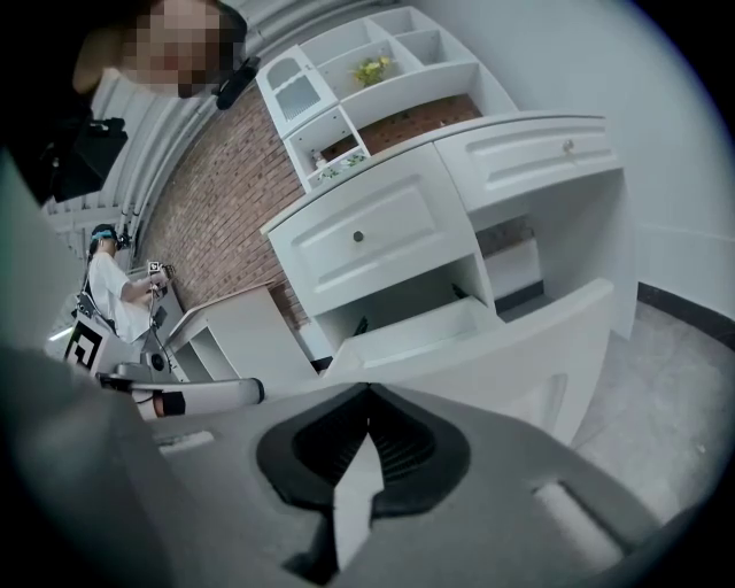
Input: In terms of depth, which comes first from the camera: the spot at pixel (392, 296) or the spot at pixel (310, 377)?
Output: The spot at pixel (392, 296) is closer to the camera.
Input: Could you figure out which of the spot at pixel (393, 358) and the spot at pixel (298, 191) is farther away?
Output: It's the spot at pixel (298, 191).
Input: Is distance camera to the spot at pixel (302, 335) smaller than 81 cm? Answer yes or no.
Output: no
Input: Tell me which of the spot at pixel (260, 281) and the spot at pixel (322, 241) is more distant from the lens.
Output: The spot at pixel (260, 281) is the farther one.
Input: Taking depth into account, what's the distance between the spot at pixel (310, 377) and the spot at pixel (260, 281)?
Output: Looks like 78.2 cm.
Input: Q: distance between the spot at pixel (322, 241) and the spot at pixel (393, 358)?
Output: I get 31.6 cm.
